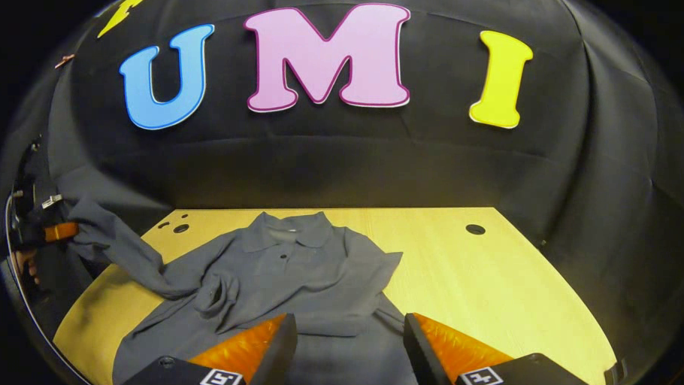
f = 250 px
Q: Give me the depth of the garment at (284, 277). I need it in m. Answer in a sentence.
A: The camera is separated from the garment at (284, 277) by 0.412 m.
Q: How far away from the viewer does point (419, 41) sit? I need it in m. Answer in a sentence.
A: The depth of point (419, 41) is 0.407 m.
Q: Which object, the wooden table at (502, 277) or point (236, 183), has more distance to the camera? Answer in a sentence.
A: Of the wooden table at (502, 277) and point (236, 183), the one with the larger depth is point (236, 183).
